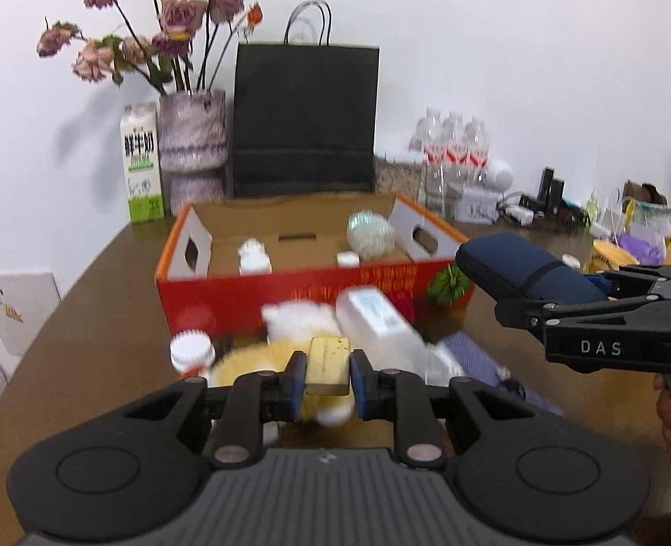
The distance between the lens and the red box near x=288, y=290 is 0.286 m.
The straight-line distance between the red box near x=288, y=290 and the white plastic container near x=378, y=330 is 0.099 m.
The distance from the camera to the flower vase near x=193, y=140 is 0.501 m.
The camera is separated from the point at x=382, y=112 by 0.652 m.
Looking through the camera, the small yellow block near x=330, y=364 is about 0.150 m away.
